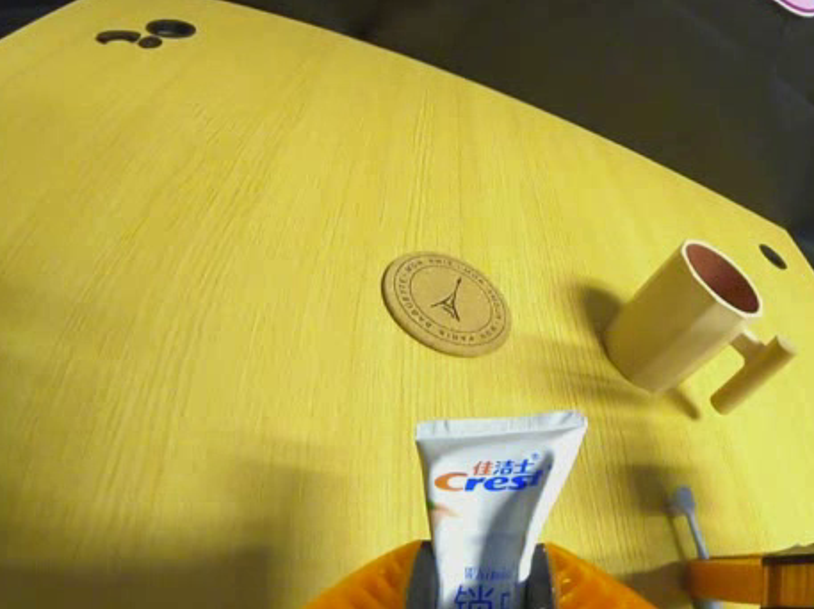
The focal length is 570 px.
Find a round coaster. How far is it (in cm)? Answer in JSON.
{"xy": [447, 308], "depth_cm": 39.2}
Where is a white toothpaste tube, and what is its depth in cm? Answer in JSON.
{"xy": [496, 460], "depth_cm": 12.6}
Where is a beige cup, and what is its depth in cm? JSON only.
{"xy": [693, 308], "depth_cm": 37.4}
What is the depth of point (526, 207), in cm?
54.9
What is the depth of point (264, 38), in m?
0.539
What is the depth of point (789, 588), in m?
0.217
